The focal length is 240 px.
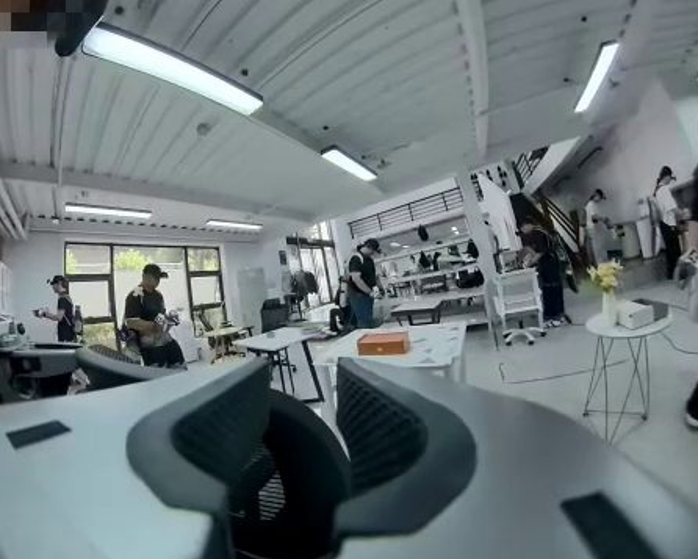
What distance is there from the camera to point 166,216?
11.861 feet

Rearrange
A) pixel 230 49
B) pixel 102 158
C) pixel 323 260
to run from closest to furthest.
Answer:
pixel 230 49 → pixel 102 158 → pixel 323 260

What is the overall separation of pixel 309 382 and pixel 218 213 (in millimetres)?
3583

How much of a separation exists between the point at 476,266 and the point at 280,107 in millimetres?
3596

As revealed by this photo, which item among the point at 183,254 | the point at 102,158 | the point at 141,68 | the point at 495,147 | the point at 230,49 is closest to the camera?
the point at 141,68

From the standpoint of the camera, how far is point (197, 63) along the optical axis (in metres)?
0.82

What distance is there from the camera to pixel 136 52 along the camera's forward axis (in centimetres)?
56.2

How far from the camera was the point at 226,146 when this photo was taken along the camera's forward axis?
218.0 cm

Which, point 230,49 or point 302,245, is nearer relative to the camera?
point 230,49

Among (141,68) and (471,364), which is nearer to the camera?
(141,68)

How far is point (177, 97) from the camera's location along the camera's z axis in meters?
1.28

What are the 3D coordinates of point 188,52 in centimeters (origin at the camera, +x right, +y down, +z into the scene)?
(-104.1, -155.9, 92.5)

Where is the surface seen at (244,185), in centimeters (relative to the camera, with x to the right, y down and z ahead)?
(-162.8, -148.6, 328.7)

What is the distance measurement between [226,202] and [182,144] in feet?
5.53

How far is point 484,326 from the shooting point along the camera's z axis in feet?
12.05

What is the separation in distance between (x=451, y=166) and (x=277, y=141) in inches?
120.76

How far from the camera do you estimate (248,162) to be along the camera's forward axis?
8.686 ft

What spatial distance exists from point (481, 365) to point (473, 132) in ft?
10.32

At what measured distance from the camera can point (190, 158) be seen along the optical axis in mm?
2168

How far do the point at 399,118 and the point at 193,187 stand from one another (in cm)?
305.6

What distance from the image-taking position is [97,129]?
3.694 feet

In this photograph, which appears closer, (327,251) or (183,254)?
(183,254)

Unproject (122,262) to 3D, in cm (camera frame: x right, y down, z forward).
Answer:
(-455.5, -20.9, 345.4)
